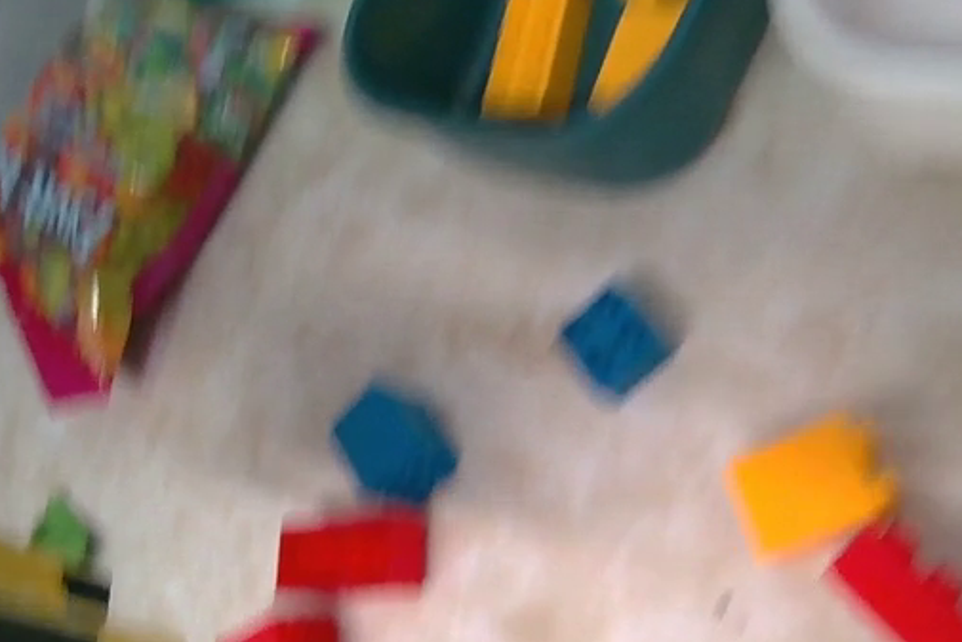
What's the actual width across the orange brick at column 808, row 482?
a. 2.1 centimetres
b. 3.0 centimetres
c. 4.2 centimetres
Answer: c
